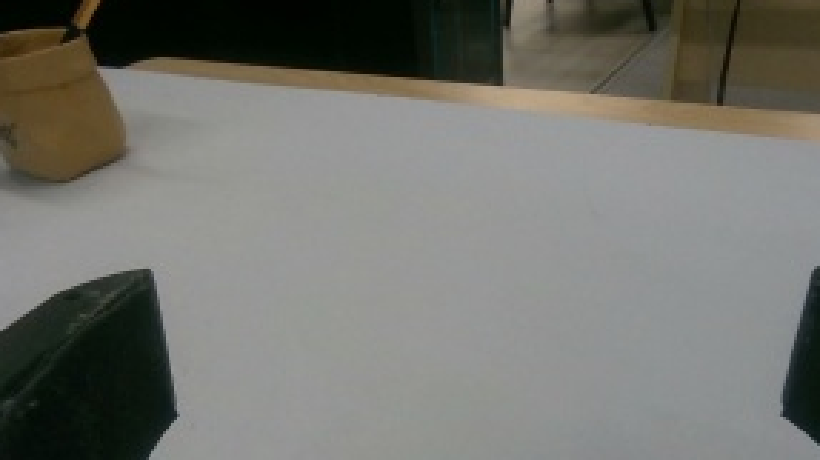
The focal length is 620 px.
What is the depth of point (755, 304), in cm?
23.5
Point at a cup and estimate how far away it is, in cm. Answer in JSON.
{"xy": [50, 112], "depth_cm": 37.1}
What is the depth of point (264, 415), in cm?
21.4
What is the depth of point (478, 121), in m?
0.415
